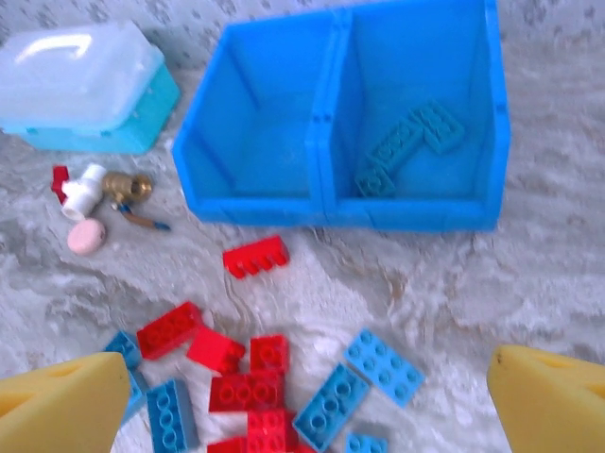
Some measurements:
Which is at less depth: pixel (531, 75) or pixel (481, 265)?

Pixel (481, 265).

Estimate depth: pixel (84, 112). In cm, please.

Around 48.2 cm.

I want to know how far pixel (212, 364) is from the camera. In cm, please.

Around 33.3 cm.

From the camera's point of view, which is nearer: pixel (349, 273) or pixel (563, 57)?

Pixel (349, 273).

